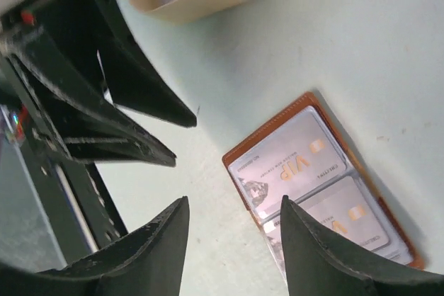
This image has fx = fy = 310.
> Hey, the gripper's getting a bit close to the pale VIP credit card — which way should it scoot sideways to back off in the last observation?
left
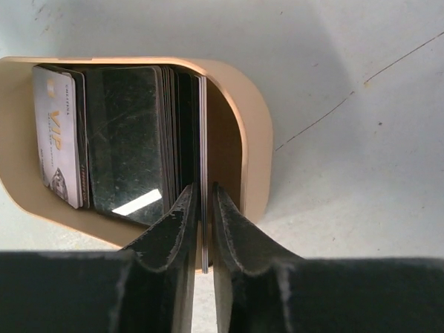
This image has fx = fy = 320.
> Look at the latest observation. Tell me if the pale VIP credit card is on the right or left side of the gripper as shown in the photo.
left
